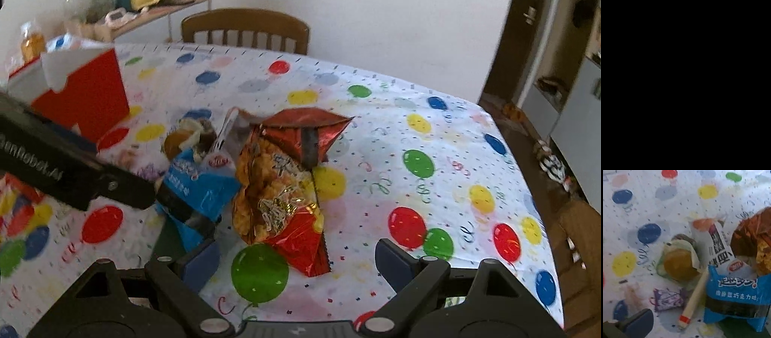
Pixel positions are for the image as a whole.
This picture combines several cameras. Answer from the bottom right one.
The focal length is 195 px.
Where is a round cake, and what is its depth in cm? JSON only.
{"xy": [679, 265], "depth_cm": 23.0}
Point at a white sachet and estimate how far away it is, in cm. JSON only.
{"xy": [718, 244], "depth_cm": 23.8}
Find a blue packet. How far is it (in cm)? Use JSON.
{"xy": [739, 296], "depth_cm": 19.5}
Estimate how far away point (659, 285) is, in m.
0.241
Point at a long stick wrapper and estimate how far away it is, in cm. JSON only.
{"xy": [696, 296], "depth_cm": 22.1}
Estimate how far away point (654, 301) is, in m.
0.228
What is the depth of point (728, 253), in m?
0.229
